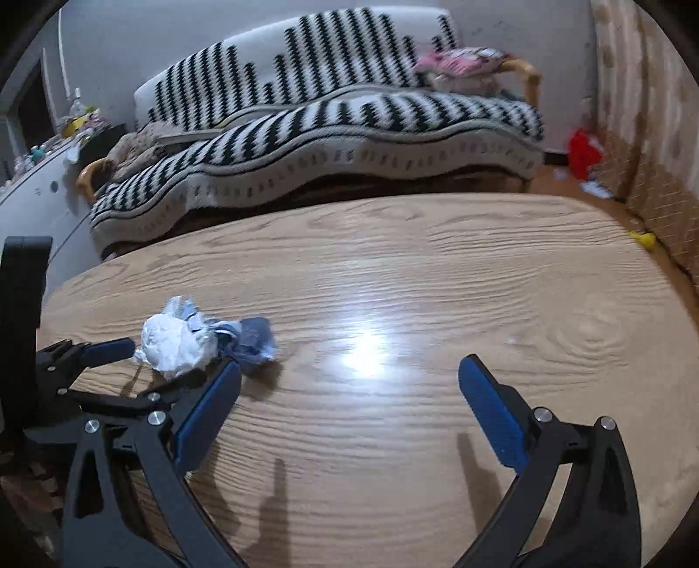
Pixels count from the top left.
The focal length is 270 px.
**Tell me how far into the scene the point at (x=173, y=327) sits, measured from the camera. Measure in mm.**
151 mm, roughly.

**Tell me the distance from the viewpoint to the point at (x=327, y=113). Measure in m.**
It's 0.601 m away.

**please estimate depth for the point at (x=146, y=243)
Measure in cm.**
Close to 69.7 cm.

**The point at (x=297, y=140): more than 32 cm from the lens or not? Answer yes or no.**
yes

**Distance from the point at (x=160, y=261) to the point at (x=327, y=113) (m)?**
Close to 0.557 m.

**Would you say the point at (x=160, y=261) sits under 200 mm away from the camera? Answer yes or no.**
no

